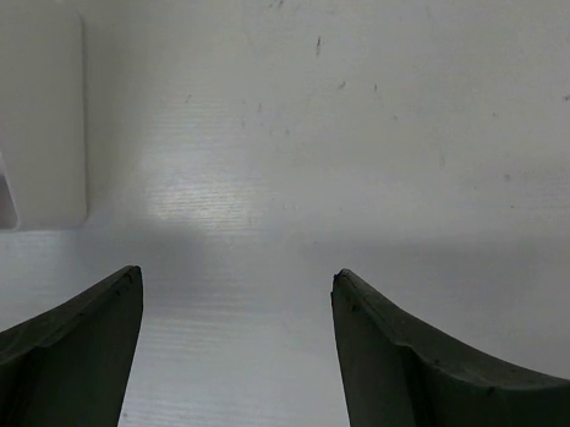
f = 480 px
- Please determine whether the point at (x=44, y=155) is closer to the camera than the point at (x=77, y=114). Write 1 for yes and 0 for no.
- 1
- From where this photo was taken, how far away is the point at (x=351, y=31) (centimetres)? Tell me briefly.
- Estimated at 29.1 cm.
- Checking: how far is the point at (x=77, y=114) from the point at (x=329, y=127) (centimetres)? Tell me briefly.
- Just about 15.9 cm.
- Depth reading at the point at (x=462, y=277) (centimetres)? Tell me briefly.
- 28.7 cm, roughly.
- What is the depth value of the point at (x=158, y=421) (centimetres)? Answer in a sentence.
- I'd say 30.6 cm.
